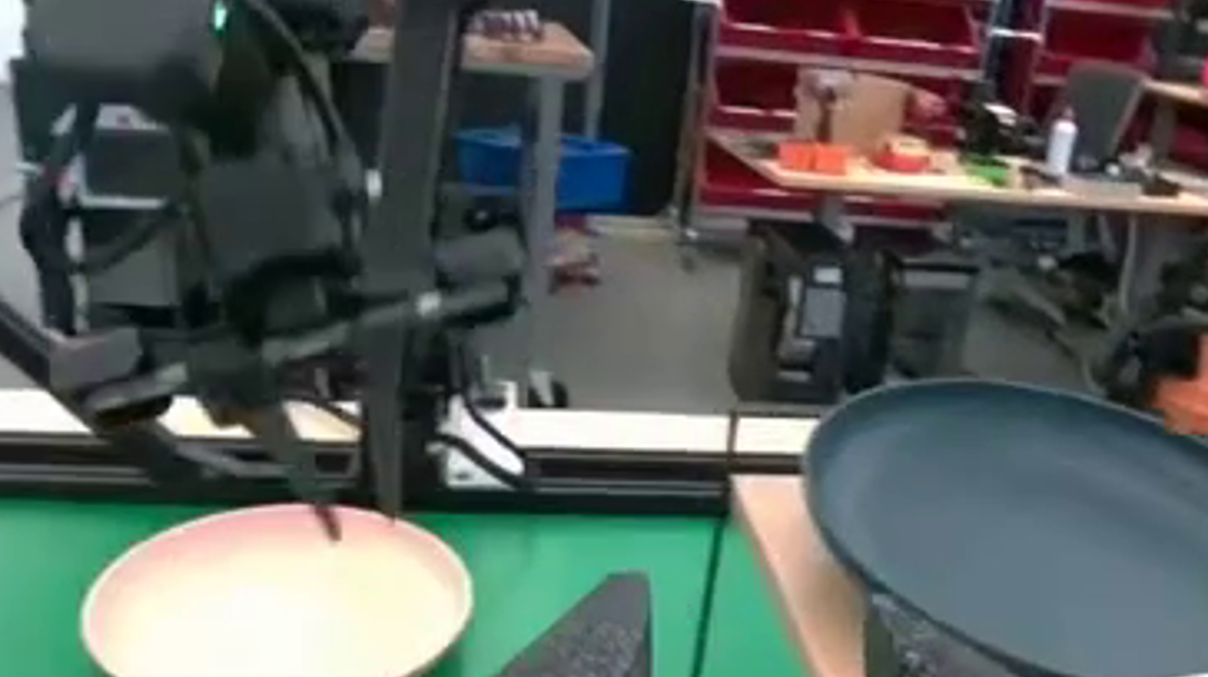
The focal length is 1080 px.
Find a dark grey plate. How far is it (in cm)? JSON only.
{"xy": [1083, 535], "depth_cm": 40.7}
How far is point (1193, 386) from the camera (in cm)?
292.9
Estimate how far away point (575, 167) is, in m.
3.779
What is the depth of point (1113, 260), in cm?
357.4
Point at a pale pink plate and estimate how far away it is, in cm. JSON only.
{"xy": [277, 615], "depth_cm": 56.8}
